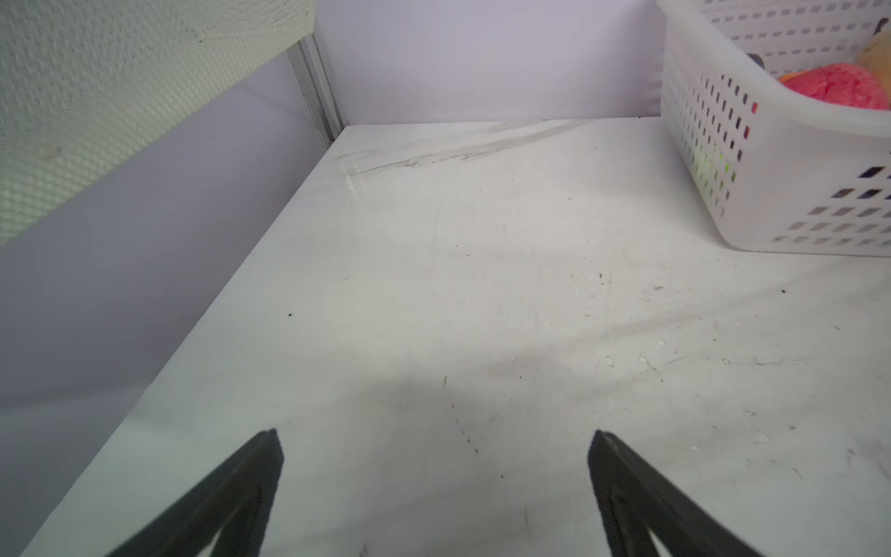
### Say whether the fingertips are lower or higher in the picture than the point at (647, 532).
higher

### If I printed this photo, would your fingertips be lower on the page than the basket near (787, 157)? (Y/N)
Y

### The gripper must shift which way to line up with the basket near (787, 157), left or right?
right

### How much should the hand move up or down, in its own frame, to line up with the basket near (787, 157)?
up 6.5 centimetres

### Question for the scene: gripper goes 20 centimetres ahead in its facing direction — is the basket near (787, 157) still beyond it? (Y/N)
N

